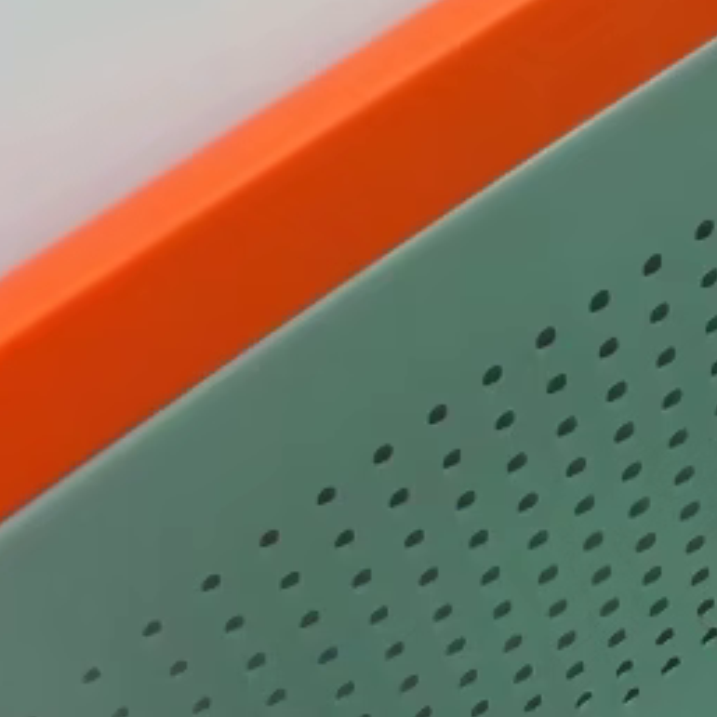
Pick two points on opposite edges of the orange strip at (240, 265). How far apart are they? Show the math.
Physical size ~ 2.3 cm
Endpoints: (173, 167), (281, 324)
Size in pixels = sqrt((281 - 173)**2 + (324 - 167)**2) = 191 px
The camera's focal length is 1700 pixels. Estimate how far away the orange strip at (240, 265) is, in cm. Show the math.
Distance = focal length * physical size / size in pixels = 1700 * 2.3 / 191 = 20.5 cm
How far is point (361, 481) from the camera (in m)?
0.24
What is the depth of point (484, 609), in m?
0.28
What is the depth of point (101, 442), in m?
0.21
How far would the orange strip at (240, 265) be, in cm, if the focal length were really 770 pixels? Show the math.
Distance = focal length * physical size / size in pixels = 770 * 2.3 / 191 = 9.3 cm
